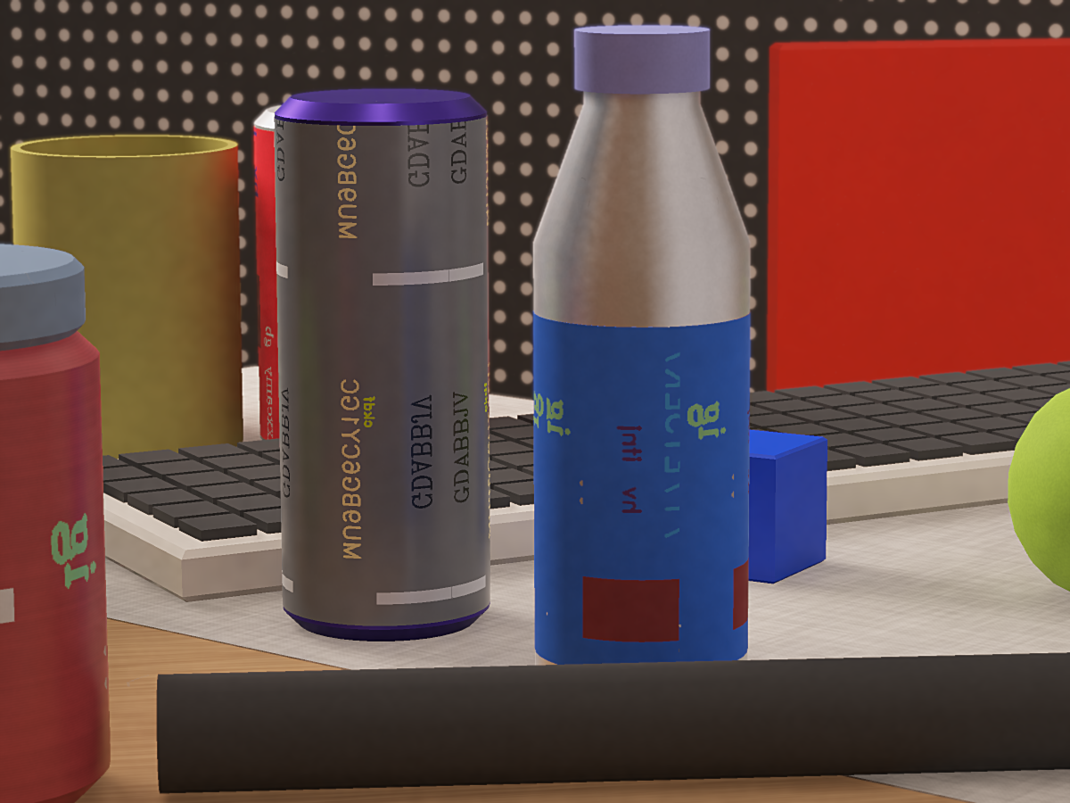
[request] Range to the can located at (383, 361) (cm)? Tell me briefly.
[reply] Depth: 81.5 cm.
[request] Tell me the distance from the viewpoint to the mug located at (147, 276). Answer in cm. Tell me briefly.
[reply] 105.2 cm from the camera.
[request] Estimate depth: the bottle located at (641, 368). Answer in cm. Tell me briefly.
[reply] The bottle located at (641, 368) sits about 72.7 cm away.
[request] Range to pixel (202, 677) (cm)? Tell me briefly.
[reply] Estimated at 69.8 cm.
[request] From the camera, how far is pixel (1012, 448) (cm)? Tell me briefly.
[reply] Its depth is about 100.1 cm.
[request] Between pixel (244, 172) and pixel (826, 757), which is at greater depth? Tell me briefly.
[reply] Pixel (244, 172) is more distant.
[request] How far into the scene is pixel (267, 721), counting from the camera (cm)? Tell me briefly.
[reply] I'd say 69.0 cm.
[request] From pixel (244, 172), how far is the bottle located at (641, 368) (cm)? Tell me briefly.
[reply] 421.5 cm or so.
